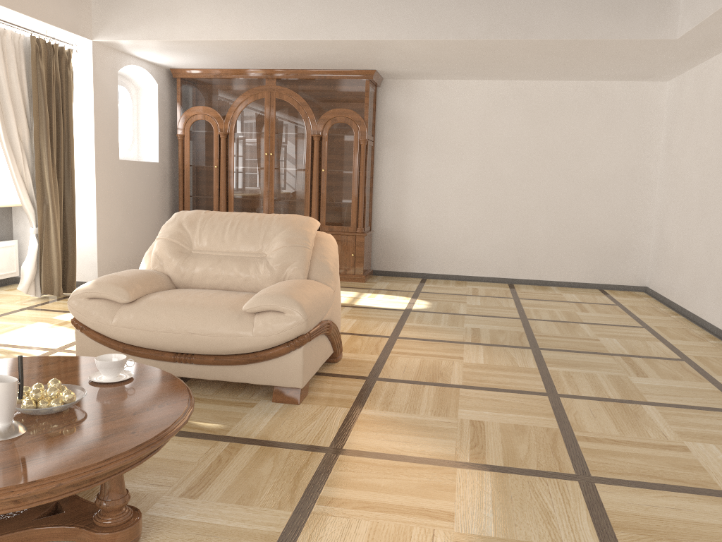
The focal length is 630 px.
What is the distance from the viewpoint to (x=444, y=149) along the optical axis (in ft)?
23.8

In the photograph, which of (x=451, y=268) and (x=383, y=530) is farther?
(x=451, y=268)

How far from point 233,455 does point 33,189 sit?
384 cm

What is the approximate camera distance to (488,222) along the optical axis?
286 inches

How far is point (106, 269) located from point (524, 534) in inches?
204

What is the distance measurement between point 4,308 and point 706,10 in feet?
18.7

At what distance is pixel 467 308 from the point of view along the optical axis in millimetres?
5752

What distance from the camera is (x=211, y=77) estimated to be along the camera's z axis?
7003 millimetres

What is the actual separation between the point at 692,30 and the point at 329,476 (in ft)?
13.9

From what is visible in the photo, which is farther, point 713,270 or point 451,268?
point 451,268

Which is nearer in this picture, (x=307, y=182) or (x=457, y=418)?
(x=457, y=418)

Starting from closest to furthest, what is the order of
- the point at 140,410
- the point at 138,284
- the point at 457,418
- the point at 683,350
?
the point at 140,410
the point at 457,418
the point at 138,284
the point at 683,350

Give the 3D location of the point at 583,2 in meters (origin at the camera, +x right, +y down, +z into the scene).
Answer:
(1.76, -2.13, 4.95)

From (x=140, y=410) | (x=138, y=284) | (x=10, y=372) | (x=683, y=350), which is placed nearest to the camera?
(x=140, y=410)

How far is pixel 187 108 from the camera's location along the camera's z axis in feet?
23.4

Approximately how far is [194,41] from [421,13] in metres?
2.04

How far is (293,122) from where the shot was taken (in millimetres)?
6944

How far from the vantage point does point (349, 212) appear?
6973 mm

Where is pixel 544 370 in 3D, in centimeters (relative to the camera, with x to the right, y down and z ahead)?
(113, 62, 386)

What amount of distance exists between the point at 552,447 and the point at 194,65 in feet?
18.7

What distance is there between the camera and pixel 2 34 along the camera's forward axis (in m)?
4.89

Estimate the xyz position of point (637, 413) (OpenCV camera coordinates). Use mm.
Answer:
(1407, 722, 3179)

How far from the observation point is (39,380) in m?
2.17
